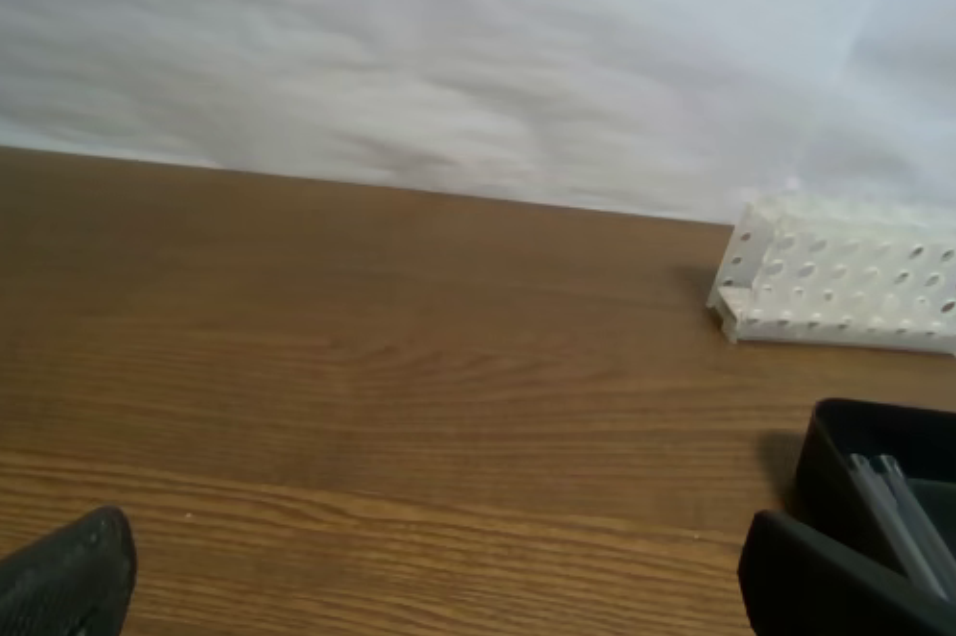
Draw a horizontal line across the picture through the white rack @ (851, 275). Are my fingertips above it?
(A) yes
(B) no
(B)
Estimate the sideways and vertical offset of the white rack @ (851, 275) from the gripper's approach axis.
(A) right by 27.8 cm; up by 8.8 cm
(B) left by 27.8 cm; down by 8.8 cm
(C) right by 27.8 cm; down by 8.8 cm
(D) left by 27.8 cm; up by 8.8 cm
(C)
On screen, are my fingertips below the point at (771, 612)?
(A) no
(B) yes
(A)
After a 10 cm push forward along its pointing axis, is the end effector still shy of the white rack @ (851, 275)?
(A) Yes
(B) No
(A)
